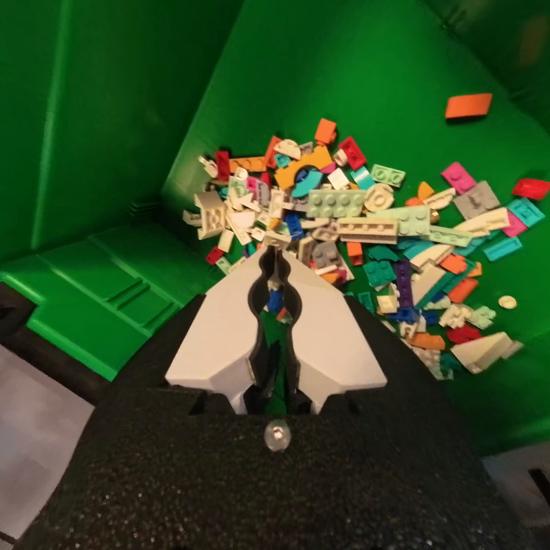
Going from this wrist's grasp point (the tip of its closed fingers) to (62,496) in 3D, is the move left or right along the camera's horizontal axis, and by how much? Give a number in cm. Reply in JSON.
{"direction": "left", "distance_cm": 4.1}

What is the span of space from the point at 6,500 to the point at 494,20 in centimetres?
258.0

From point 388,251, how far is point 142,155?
0.156 metres

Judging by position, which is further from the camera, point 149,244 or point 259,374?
point 149,244

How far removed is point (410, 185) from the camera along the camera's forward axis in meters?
0.132

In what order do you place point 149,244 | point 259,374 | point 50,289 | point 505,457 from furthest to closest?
point 505,457 > point 149,244 > point 50,289 > point 259,374

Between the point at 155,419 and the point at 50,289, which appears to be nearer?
the point at 155,419

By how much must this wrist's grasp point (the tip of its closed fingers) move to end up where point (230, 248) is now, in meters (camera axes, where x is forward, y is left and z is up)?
(0.026, 0.035, 0.005)

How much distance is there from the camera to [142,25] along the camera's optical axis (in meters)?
0.087

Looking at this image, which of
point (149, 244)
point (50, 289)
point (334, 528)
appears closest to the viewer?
point (334, 528)

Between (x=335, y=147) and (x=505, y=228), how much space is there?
0.345ft

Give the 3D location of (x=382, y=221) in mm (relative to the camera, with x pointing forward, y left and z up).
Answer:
(124, -58, 29)

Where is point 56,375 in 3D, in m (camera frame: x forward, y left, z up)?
(1.831, 1.738, -0.797)

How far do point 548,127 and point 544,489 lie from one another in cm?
136.1

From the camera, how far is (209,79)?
0.131m

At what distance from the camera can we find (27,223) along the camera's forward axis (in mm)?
105

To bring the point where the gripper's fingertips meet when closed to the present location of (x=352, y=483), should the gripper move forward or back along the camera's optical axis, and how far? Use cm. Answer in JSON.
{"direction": "back", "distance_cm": 10.9}

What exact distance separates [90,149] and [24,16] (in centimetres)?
4.6

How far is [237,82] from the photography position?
13.0cm

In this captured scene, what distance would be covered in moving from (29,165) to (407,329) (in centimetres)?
22.4

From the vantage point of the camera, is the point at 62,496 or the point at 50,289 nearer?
the point at 62,496

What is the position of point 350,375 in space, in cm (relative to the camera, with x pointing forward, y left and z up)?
(6.6, -2.2, -2.9)

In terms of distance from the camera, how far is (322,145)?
0.128 metres

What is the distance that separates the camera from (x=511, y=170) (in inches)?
4.69

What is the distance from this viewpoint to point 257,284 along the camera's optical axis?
0.102m

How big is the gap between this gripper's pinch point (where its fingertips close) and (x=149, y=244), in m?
0.091

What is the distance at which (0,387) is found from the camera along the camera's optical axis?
1641 millimetres
